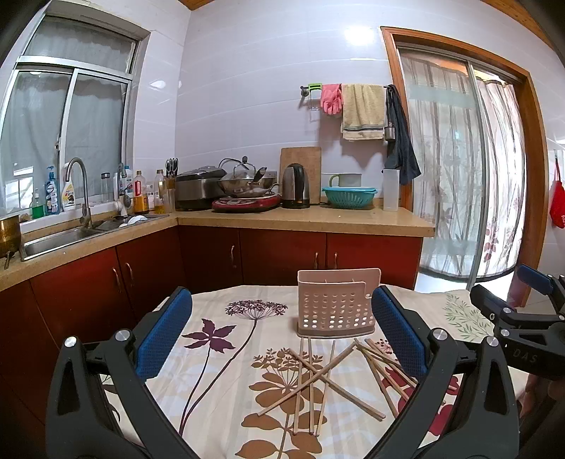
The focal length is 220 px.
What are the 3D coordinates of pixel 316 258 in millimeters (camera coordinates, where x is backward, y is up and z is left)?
(-823, -119, -131)

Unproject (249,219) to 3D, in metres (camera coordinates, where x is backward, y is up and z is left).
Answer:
(-0.869, 0.035, 0.133)

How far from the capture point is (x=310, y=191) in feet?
4.110

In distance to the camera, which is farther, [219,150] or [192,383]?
[219,150]

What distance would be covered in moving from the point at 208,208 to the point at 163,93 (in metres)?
1.161

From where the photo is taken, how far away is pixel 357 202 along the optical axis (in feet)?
3.347

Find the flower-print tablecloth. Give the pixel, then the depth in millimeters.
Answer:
(219, 353), 389 millimeters

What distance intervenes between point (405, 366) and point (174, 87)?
83.56 inches

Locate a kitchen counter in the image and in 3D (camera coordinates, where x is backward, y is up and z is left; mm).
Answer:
[304, 221], at (-802, 25, -80)

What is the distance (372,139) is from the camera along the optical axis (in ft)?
3.552

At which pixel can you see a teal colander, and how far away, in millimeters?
[349, 200], 1027 millimeters

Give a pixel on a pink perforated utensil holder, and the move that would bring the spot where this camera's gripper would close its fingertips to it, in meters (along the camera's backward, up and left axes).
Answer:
[335, 304], offset (-0.286, -0.121, -0.110)

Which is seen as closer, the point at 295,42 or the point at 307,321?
the point at 307,321

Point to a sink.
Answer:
(64, 240)

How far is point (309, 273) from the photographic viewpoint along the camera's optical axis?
1.523 ft

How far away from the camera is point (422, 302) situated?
0.522 meters

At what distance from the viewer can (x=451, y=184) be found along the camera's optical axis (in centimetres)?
120.6

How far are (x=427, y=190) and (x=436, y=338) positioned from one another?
159.2cm

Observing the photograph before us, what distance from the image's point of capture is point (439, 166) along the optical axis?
3.994 ft

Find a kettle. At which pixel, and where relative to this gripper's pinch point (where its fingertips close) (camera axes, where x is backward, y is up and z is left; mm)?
[296,187], offset (-941, 235, -68)

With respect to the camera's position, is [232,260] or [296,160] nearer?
[232,260]

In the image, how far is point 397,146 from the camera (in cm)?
101.9

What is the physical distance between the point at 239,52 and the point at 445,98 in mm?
1628
